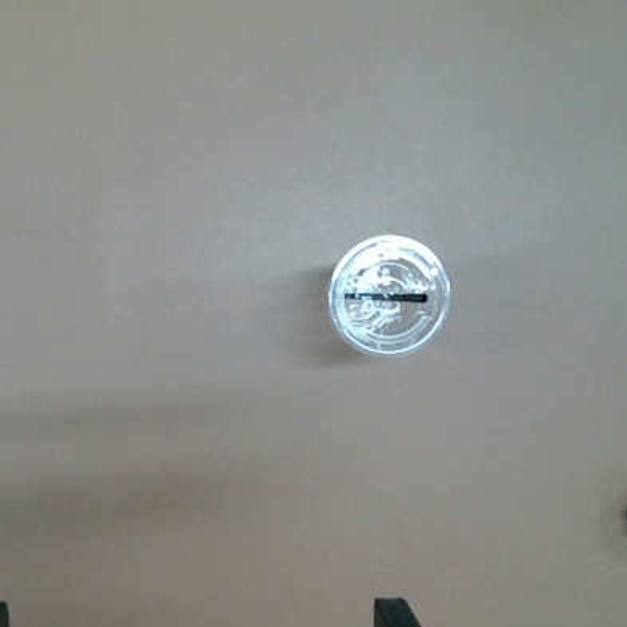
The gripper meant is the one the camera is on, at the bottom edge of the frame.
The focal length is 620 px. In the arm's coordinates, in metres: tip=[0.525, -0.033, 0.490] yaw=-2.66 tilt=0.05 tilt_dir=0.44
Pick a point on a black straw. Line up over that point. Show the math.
Black straw: at (388, 297)
Where the gripper would land: (241, 388)
Offset right in the image ≈ 0.123 m
Offset up in the image ≈ 0.090 m
Image right, in the arm's axes = (cos(yaw), sin(yaw)) = (cos(-2.66), sin(-2.66)) = (-0.886, -0.463)
Image up, in the arm's axes = (-sin(yaw), cos(yaw)) = (0.463, -0.886)
Move = offset right · image right + offset up · image up = 0.123 · (-0.886, -0.463) + 0.090 · (0.463, -0.886) = (-0.067, -0.137) m
New position = tip + move = (0.525, -0.033) + (-0.067, -0.137) = (0.458, -0.170) m
Length of the move = √((-0.067)² + (-0.137)²) = 0.153 m
Lined up before moving (within 0.02 m)? 0.153 ≥ 0.02, so no
